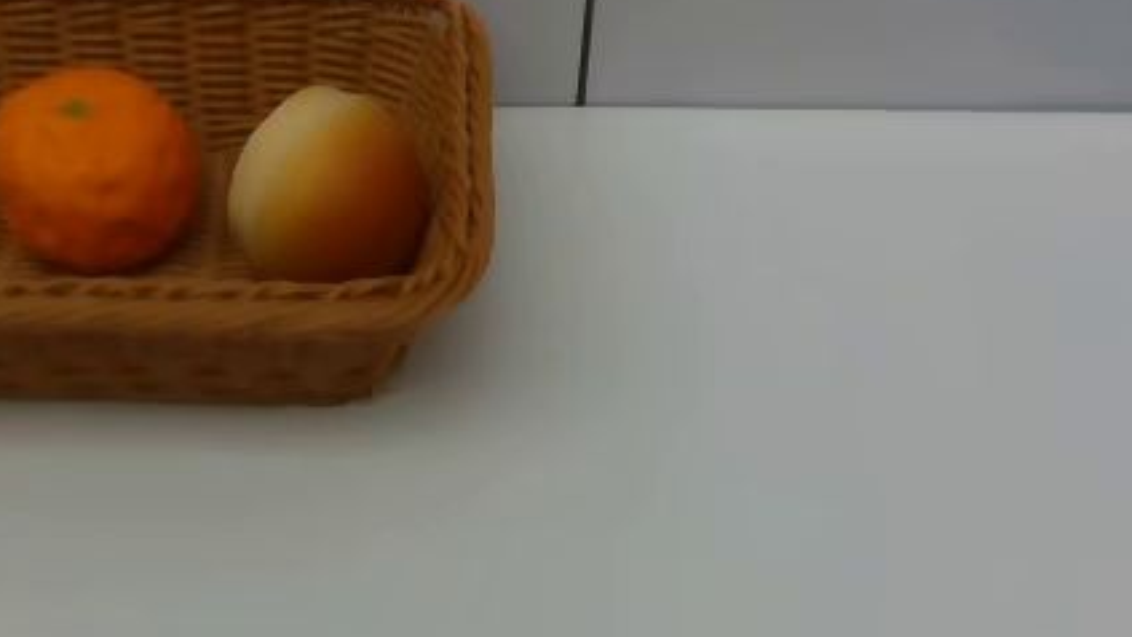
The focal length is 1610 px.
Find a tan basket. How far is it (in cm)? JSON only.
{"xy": [25, 317], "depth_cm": 49.4}
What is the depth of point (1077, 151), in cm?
66.2
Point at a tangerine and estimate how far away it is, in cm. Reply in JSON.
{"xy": [92, 169], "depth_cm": 55.6}
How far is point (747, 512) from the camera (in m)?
0.523
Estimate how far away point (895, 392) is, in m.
0.562
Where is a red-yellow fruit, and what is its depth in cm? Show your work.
Position in the image: (327, 186)
Edges: (231, 184), (429, 184)
Apparent span = 429 - 231 = 198 px
Physical span ≈ 6.9 cm
Depth = focal length × physical span / apparent span = 1610 × 6.9 / 198 = 56.1 cm
